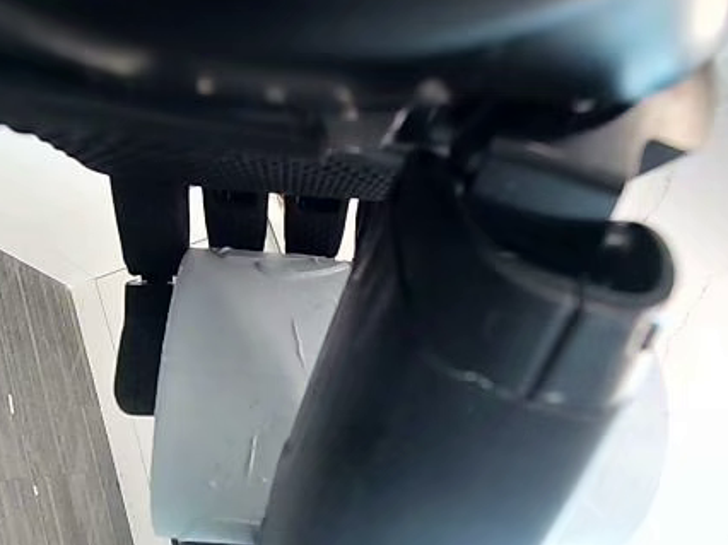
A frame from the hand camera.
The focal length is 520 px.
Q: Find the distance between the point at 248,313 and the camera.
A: 10.4 cm
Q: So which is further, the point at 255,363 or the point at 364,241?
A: The point at 255,363
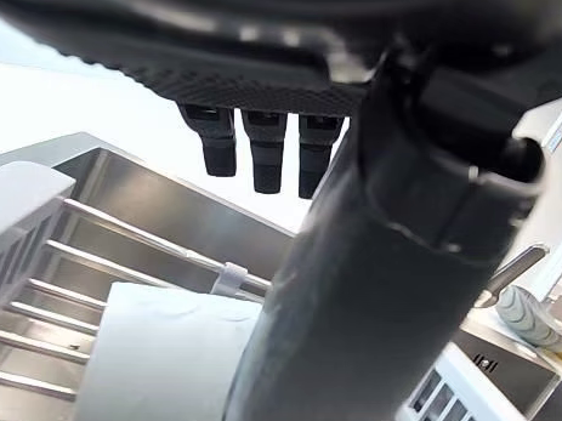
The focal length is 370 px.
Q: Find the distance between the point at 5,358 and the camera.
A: 23.0 cm
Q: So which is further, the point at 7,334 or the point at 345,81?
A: The point at 7,334
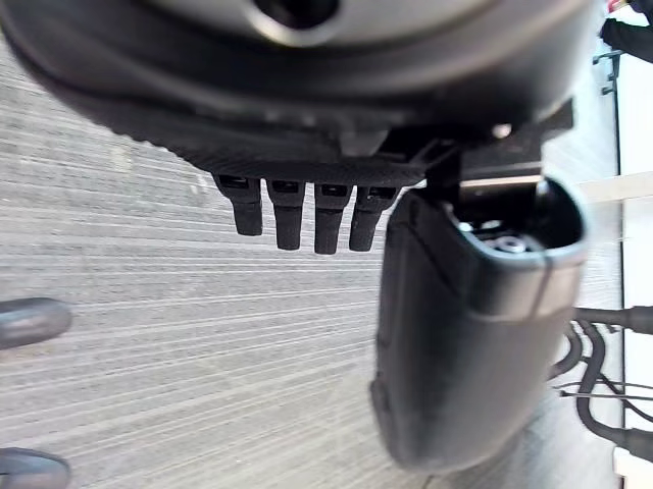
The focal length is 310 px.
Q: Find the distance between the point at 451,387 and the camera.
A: 8.4 cm
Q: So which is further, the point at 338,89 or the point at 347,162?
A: The point at 347,162
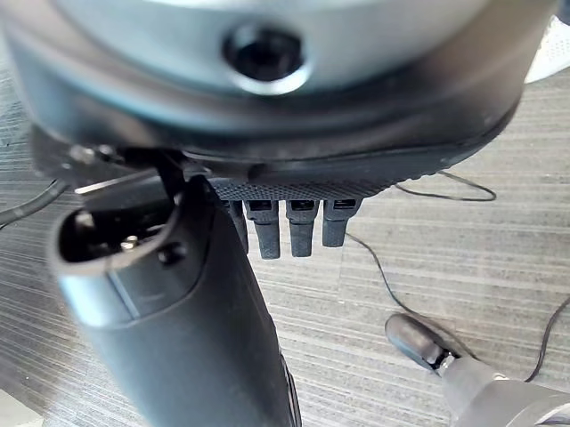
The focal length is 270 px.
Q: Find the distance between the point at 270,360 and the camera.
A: 7.5 cm
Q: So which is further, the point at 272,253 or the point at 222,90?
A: The point at 272,253
